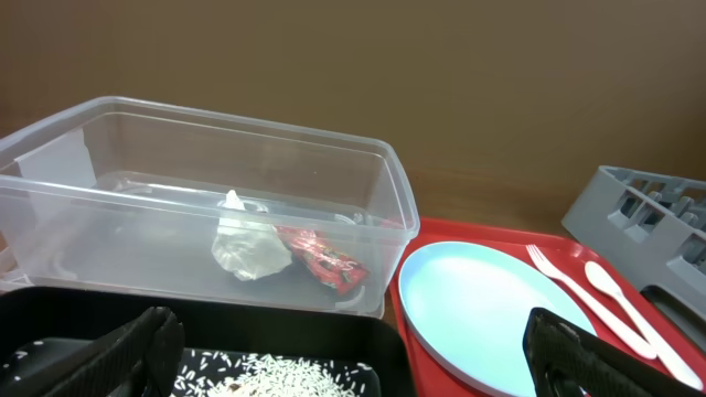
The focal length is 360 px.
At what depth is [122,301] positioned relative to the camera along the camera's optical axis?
240 millimetres

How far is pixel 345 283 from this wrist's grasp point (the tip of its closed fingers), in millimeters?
193

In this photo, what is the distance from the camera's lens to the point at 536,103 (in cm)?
60.2

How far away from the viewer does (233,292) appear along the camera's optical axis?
0.29 meters

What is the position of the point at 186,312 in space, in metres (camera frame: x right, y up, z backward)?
(-0.116, -0.078, -0.247)

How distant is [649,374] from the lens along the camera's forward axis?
0.06 metres

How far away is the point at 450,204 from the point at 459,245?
0.14 metres

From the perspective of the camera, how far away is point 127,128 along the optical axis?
1.259ft

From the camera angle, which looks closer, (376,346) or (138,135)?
(376,346)

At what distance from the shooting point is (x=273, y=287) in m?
0.29

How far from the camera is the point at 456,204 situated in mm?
551

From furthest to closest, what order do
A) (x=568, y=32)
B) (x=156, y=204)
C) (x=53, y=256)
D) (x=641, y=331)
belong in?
(x=568, y=32) > (x=641, y=331) > (x=53, y=256) > (x=156, y=204)

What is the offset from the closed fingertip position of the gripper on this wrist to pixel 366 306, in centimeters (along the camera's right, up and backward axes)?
(1.2, -5.8, -21.2)

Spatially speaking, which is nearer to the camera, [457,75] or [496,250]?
[496,250]

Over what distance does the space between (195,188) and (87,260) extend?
17.1 centimetres

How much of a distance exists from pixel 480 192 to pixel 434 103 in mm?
169

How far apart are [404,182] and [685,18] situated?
0.58 metres

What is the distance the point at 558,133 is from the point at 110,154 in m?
0.68

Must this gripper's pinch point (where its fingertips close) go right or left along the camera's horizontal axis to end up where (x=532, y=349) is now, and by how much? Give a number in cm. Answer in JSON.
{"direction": "right", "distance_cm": 4.7}

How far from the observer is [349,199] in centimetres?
44.8

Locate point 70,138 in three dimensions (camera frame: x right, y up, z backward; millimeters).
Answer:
(-259, 56, -322)

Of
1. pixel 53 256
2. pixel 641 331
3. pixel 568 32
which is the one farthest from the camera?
pixel 568 32

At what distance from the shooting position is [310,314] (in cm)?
25.8

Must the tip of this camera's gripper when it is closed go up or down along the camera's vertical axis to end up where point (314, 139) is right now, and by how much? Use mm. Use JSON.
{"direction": "up", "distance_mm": 101}

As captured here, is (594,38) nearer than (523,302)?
No

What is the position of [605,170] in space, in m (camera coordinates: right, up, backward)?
(0.364, 0.043, -0.515)

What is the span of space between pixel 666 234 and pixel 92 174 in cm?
63.2
